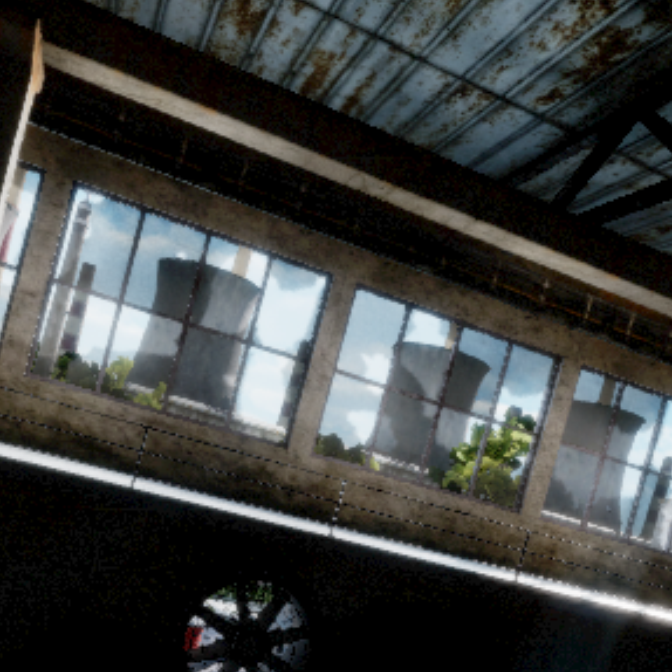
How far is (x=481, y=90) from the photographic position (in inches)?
384

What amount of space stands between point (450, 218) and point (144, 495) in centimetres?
452

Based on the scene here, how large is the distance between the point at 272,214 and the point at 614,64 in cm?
452

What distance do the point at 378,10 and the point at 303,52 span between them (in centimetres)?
135

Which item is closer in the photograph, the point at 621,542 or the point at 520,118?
the point at 520,118

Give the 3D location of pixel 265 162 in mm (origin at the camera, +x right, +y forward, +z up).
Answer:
(-1014, 11155, 2255)

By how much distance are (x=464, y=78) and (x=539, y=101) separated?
3.03ft

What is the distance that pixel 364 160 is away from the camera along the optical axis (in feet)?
27.1

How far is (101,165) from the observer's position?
10.4 metres

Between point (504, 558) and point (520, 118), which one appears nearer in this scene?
point (520, 118)

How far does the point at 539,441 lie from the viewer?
1233 centimetres

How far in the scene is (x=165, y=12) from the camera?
982 centimetres

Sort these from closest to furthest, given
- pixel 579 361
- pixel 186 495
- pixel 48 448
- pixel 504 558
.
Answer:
pixel 186 495 → pixel 48 448 → pixel 504 558 → pixel 579 361

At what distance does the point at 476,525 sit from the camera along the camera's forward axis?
1173 cm

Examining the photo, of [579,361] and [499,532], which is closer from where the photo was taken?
[499,532]

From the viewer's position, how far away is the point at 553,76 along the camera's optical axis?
30.1 ft

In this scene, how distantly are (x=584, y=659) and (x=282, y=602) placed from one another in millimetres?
5555

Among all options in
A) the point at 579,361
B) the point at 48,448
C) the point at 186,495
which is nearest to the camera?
the point at 186,495

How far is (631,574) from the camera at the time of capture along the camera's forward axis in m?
12.7

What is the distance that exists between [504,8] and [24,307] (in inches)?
255

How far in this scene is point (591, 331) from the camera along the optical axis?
41.6 feet

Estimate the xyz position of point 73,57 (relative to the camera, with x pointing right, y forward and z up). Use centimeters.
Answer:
(-243, 746, 244)

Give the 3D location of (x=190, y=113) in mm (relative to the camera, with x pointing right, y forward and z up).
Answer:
(-1458, 7958, 2074)
